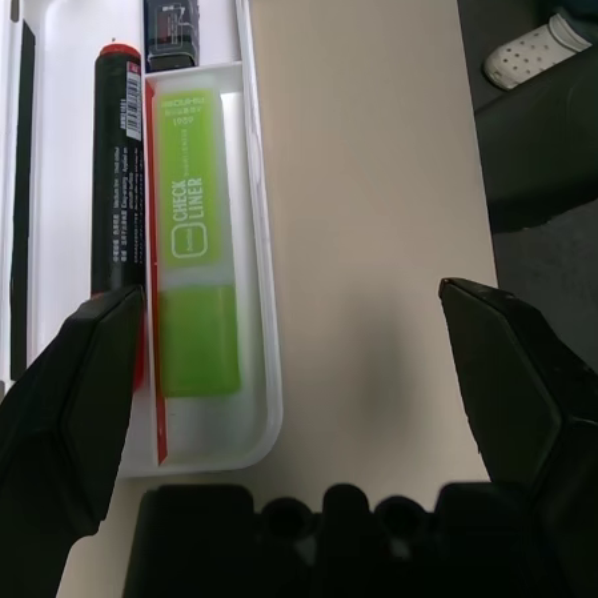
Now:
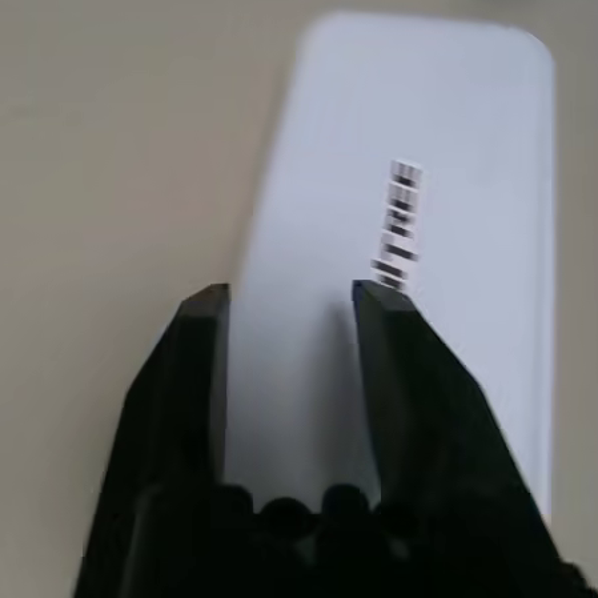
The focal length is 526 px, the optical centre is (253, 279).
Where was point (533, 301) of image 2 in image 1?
[252, 158]
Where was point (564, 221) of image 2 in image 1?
[274, 77]
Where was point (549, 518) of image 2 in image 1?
[291, 333]
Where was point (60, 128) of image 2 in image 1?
out of view
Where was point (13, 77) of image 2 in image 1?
out of view
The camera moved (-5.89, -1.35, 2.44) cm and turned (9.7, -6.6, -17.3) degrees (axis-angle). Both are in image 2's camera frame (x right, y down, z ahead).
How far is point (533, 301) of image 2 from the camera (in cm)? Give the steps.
Match in image 1: (252, 158)
Lens distortion: small
With the camera's turn undone = (252, 158) rotated by (-9.7, 6.6, 17.3) degrees = (334, 261)
Disparity in x = 334 - 533 = -199 px
Pixels from centre = 334 - 253 = 81 px
Depth = (focal length * move right - pixels from centre * move ahead) / disparity = (526 * (-5.89) - 81 * 2.44) / (-199) = (-3098.14 - 197.64) / (-199) = -3295.78 / (-199) = 16.6 cm
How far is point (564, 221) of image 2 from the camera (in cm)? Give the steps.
Match in image 1: (274, 77)
Lens distortion: small
With the camera's turn undone = (274, 77) rotated by (-9.7, 6.6, 17.3) degrees = (377, 194)
Disparity in x = 377 - 564 = -187 px
Pixels from centre = 377 - 253 = 124 px
Depth = (focal length * move right - pixels from centre * move ahead) / disparity = (526 * (-5.89) - 124 * 2.44) / (-187) = (-3098.14 - 302.56) / (-187) = -3400.7 / (-187) = 18.2 cm
